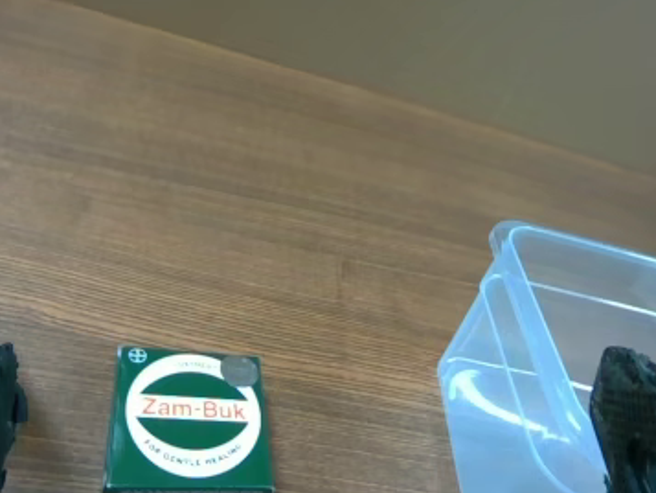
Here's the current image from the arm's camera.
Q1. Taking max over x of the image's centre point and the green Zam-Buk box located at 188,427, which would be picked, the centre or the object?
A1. the centre

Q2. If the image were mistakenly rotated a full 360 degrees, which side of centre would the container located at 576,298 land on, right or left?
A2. right

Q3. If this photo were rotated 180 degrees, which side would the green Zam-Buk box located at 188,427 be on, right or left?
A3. right

